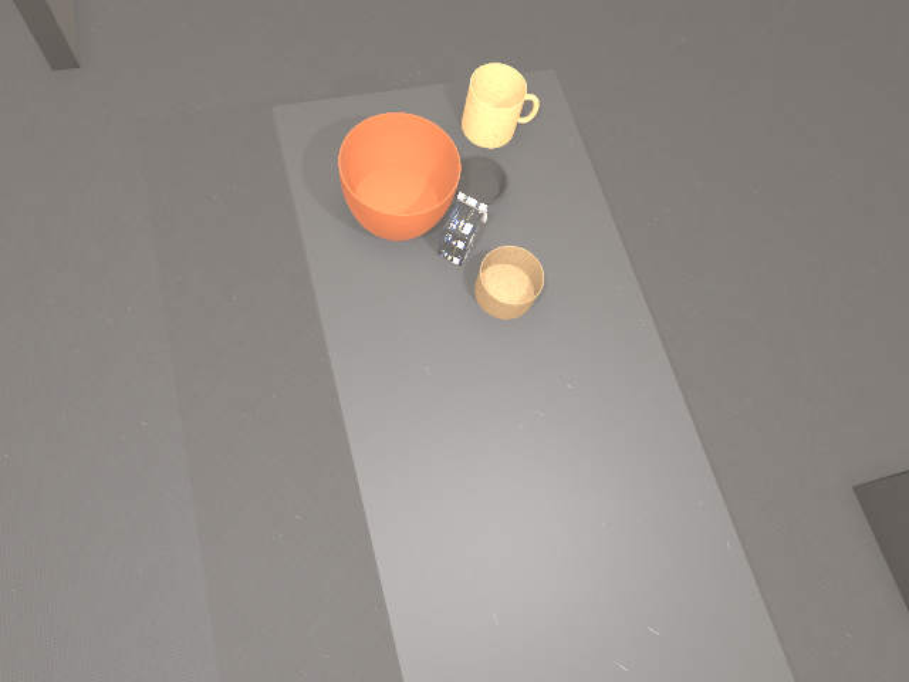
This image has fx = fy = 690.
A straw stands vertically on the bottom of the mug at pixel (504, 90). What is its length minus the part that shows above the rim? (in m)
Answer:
Approximately 0.100m
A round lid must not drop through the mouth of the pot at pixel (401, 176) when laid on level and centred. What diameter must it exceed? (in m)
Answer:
Approximately 0.188m
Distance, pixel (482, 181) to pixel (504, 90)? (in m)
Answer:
Approximately 0.178m
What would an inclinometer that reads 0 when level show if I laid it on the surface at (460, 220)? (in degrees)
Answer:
Approximately 0°
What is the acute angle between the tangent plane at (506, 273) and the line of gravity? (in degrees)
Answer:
Approximately 89°
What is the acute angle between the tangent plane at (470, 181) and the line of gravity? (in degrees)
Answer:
Approximately 90°
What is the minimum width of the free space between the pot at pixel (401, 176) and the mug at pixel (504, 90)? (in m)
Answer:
Approximately 0.100m
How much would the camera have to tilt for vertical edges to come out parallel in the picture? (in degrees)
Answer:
Approximately 68°
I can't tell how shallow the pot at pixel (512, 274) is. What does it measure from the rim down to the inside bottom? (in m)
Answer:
Approximately 0.059m
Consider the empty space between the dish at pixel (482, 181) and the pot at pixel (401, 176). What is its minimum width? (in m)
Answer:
Approximately 0.018m
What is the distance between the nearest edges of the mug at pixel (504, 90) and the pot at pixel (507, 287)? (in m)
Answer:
Approximately 0.237m
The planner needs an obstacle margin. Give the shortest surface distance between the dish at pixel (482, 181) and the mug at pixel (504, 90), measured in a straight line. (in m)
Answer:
Approximately 0.038m
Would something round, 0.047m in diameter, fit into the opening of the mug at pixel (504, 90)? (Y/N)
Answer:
Y
